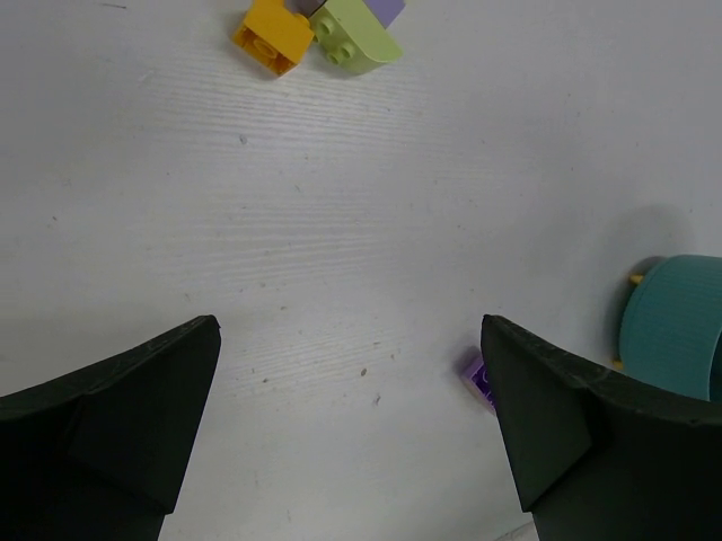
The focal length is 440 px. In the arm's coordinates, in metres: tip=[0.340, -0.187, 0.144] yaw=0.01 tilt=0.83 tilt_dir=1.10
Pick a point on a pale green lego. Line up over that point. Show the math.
Pale green lego: pixel (357, 44)
Spot straight below the gripper: (256, 271)
Error right in the image ≈ 0.051 m
Error up in the image ≈ 0.123 m
Image right, in the arm's axes = (cos(yaw), sin(yaw)) = (cos(0.01), sin(0.01)) = (1.000, 0.010)
Image up, in the arm's axes = (-sin(yaw), cos(yaw)) = (-0.010, 1.000)
Move = error right × image right + error up × image up = 0.051 × (1.000, 0.010) + 0.123 × (-0.010, 1.000) = (0.050, 0.124) m
Goal = tip + move = (0.340, -0.187) + (0.050, 0.124) = (0.390, -0.063) m
Length of the move = √(0.050² + 0.124²) = 0.134 m
Lined up to begin with (within 0.02 m)? 0.134 ≥ 0.02, so no
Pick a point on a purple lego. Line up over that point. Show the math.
Purple lego: pixel (475, 377)
Spot straight below the gripper: (256, 271)
Error right in the image ≈ 0.158 m
Error up in the image ≈ -0.093 m
Image right, in the arm's axes = (cos(yaw), sin(yaw)) = (cos(0.01), sin(0.01)) = (1.000, 0.010)
Image up, in the arm's axes = (-sin(yaw), cos(yaw)) = (-0.010, 1.000)
Move = error right × image right + error up × image up = 0.158 × (1.000, 0.010) + (-0.093) × (-0.010, 1.000) = (0.159, -0.091) m
Goal = tip + move = (0.340, -0.187) + (0.159, -0.091) = (0.499, -0.278) m
Length of the move = √(0.159² + (-0.091)²) = 0.183 m
Lined up to begin with (within 0.02 m)? 0.183 ≥ 0.02, so no
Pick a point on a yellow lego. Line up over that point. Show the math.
Yellow lego: pixel (274, 34)
Spot straight below the gripper: (256, 271)
Error right in the image ≈ 0.007 m
Error up in the image ≈ 0.123 m
Image right, in the arm's axes = (cos(yaw), sin(yaw)) = (cos(0.01), sin(0.01)) = (1.000, 0.010)
Image up, in the arm's axes = (-sin(yaw), cos(yaw)) = (-0.010, 1.000)
Move = error right × image right + error up × image up = 0.007 × (1.000, 0.010) + 0.123 × (-0.010, 1.000) = (0.006, 0.123) m
Goal = tip + move = (0.340, -0.187) + (0.006, 0.123) = (0.346, -0.064) m
Length of the move = √(0.006² + 0.123²) = 0.123 m
Lined up to begin with (within 0.02 m)? 0.123 ≥ 0.02, so no
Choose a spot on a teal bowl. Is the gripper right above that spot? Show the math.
Teal bowl: pixel (670, 348)
Spot straight below the gripper: (256, 271)
Error right in the image ≈ 0.335 m
Error up in the image ≈ -0.086 m
Image right, in the arm's axes = (cos(yaw), sin(yaw)) = (cos(0.01), sin(0.01)) = (1.000, 0.010)
Image up, in the arm's axes = (-sin(yaw), cos(yaw)) = (-0.010, 1.000)
Move = error right × image right + error up × image up = 0.335 × (1.000, 0.010) + (-0.086) × (-0.010, 1.000) = (0.336, -0.083) m
Goal = tip + move = (0.340, -0.187) + (0.336, -0.083) = (0.676, -0.270) m
Length of the move = √(0.336² + (-0.083)²) = 0.346 m
Lined up (within 0.02 m)? 0.346 ≥ 0.02, so no
